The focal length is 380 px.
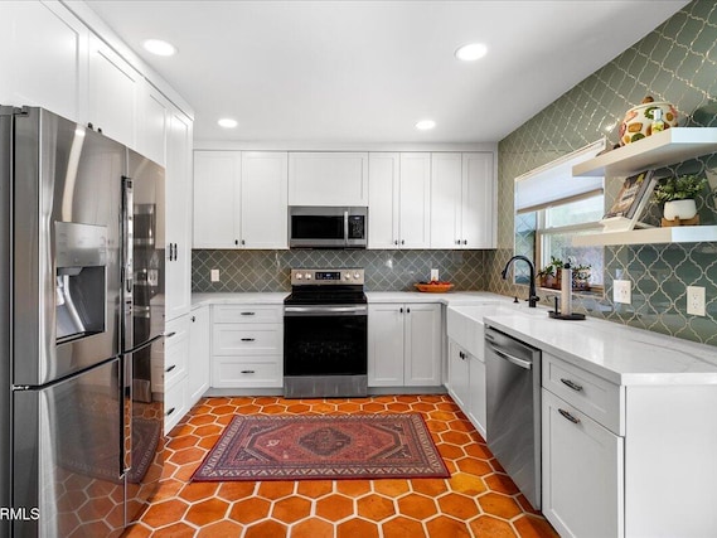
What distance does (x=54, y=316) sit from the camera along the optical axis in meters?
1.24

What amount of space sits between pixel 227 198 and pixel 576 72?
9.52ft

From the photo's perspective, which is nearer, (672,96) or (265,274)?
(672,96)

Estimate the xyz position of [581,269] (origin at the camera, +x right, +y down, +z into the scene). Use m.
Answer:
(1.45, 0.00, 2.50)

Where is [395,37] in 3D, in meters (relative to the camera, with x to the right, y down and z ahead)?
(0.18, -1.15, 1.88)

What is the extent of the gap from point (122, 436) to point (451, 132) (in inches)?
125

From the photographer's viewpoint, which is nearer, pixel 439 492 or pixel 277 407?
pixel 439 492

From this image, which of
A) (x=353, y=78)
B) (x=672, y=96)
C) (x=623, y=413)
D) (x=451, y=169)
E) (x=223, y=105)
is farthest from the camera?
(x=451, y=169)

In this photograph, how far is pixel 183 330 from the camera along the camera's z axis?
2647 mm

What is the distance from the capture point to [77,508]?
1.36m

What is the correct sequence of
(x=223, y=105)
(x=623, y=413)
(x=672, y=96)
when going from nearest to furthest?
1. (x=623, y=413)
2. (x=672, y=96)
3. (x=223, y=105)

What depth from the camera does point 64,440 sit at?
129 cm

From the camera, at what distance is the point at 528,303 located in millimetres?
2885

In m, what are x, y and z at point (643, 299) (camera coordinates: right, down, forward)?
(1.41, 0.15, 1.90)

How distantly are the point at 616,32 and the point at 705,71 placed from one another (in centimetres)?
45

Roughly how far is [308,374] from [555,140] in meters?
2.64

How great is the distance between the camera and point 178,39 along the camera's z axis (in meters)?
1.91

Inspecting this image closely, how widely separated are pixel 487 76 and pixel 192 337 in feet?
9.03

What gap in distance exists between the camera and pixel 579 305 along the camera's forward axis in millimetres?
2400

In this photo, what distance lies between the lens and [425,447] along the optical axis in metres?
2.46

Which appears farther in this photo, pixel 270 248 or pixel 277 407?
pixel 270 248

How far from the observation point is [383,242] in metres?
3.66

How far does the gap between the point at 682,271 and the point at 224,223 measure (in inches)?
131
